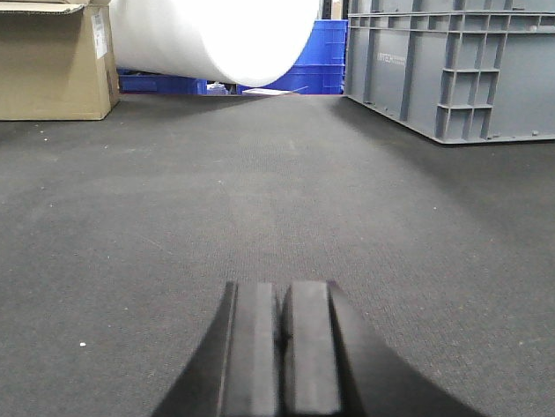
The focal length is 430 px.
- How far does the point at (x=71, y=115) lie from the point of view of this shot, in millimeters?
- Depth: 966 mm.
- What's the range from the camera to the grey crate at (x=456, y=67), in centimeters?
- Looks like 75.3 cm.
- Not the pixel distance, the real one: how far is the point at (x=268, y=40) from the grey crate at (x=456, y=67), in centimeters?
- It comes to 55.3 cm.
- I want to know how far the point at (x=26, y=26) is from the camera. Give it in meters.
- Looks like 0.886 m.
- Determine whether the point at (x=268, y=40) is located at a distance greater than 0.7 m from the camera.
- Yes.
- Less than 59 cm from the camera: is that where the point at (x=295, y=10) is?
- No.
